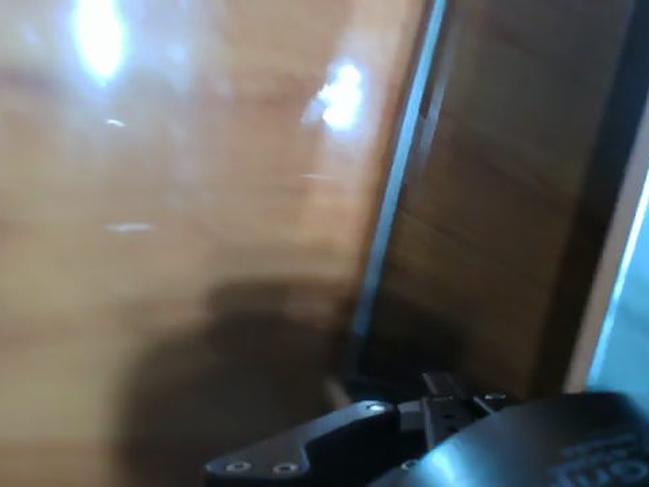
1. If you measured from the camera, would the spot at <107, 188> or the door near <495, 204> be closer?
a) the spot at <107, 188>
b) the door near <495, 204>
a
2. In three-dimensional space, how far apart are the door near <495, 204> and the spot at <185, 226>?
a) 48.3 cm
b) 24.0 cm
b
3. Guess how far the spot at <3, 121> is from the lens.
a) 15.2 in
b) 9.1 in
a
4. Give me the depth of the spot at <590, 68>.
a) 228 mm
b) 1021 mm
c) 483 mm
c
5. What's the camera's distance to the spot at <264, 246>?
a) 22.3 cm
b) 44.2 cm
b
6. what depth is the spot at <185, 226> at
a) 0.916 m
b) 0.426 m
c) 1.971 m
b
